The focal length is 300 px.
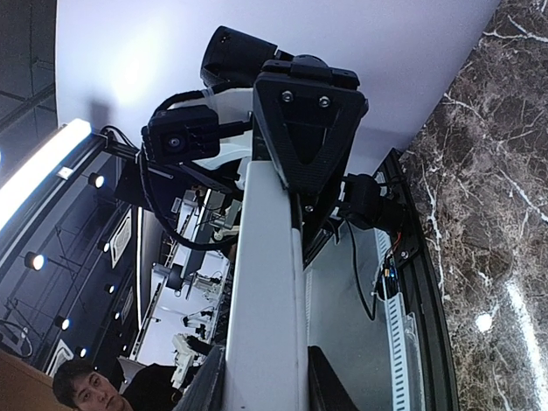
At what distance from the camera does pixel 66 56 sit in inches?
22.86

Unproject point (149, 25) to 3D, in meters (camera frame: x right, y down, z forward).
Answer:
(-0.267, -0.388, 0.528)

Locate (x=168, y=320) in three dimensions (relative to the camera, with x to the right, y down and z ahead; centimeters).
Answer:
(-124.9, 136.5, 322.7)

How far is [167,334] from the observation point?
10.047 feet

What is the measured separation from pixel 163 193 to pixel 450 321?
2.835ft

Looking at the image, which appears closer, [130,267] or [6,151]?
[6,151]

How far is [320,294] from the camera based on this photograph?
826 mm

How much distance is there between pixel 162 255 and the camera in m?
5.054

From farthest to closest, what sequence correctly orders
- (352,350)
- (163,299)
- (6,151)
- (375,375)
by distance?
(163,299) > (6,151) > (352,350) > (375,375)

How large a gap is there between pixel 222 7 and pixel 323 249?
2.381ft

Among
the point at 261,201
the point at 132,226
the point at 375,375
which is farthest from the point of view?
the point at 132,226

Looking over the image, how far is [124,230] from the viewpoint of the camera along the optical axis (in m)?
4.629

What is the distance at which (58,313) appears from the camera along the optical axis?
3.549 meters

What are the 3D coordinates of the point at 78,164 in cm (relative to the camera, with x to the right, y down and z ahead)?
(-47.8, -10.1, 62.2)

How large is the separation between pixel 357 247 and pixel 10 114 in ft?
11.007

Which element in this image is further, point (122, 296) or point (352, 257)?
point (122, 296)

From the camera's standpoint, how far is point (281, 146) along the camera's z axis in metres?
0.146

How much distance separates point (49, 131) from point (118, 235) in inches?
88.35

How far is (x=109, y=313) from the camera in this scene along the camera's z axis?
14.982ft

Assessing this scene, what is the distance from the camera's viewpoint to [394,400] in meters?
0.373

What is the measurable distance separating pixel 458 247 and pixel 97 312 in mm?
5504

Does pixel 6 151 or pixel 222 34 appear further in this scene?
pixel 6 151

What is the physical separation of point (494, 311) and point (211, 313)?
3561mm
